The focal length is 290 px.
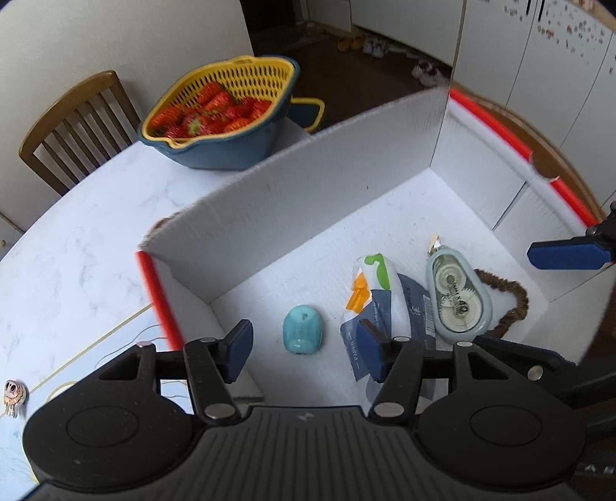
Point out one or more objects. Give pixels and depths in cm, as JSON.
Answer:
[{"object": "table", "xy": [87, 239], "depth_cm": 30.9}, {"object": "tape roller", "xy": [459, 296], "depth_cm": 20.3}, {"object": "tissue pack", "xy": [388, 300], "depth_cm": 17.9}, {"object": "small teal toy", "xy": [302, 328], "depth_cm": 21.0}, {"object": "strawberry basket", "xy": [227, 115], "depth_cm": 27.5}]

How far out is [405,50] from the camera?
65.82 inches

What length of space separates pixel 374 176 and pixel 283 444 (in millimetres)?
235

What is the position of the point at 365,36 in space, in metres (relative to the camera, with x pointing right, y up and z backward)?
(0.494, 1.785, -1.791)

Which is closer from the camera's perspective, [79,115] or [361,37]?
[79,115]

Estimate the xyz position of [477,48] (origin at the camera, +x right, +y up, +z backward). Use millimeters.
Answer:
(977, 1175, -1079)

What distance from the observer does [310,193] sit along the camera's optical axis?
0.707 feet

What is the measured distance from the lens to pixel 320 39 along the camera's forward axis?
1985mm

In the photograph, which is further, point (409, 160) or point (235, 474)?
point (409, 160)

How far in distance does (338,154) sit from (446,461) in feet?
0.644

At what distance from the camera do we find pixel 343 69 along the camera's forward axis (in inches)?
66.75

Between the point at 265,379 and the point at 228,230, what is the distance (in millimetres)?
120

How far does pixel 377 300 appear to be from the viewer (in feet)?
0.586

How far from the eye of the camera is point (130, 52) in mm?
672

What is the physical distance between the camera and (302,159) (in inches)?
7.24

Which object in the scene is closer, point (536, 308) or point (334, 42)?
point (536, 308)

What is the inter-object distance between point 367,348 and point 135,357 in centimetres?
9.4

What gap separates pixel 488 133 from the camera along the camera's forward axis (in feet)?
0.612
